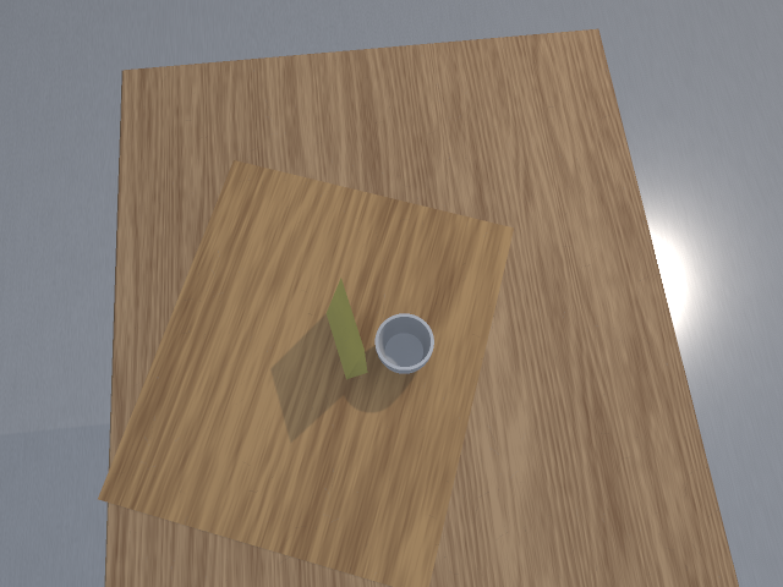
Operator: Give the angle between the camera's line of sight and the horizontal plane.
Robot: 70 degrees.
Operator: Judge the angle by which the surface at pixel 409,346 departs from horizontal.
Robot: 0 degrees.
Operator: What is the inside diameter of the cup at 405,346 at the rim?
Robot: 5 cm.
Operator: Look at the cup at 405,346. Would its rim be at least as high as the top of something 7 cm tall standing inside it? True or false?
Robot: False.
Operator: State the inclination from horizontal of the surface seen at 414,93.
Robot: 0 degrees.
